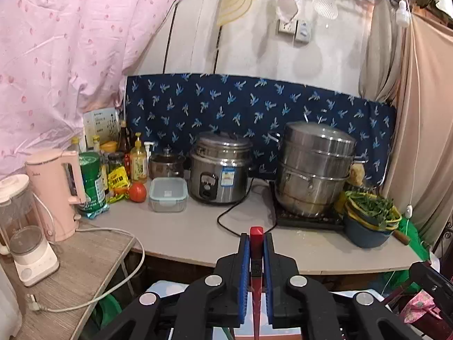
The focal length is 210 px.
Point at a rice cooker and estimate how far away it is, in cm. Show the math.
Location: (220, 173)
Endpoints: (191, 166), (248, 171)
Size in the image = √((248 - 191)² + (171 - 166)²) = 57 px
True size ≈ 22.4 cm
Depth = focal length × true size / size in the image = 210 × 22.4 / 57 = 82.5 cm
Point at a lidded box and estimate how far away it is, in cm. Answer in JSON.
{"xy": [168, 194], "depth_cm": 72.6}
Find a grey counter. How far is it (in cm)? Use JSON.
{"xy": [192, 232], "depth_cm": 66.4}
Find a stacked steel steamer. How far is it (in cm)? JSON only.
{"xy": [315, 169], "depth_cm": 69.9}
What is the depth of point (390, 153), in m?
0.970
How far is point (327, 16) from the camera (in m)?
0.726
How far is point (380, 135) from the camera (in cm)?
95.9
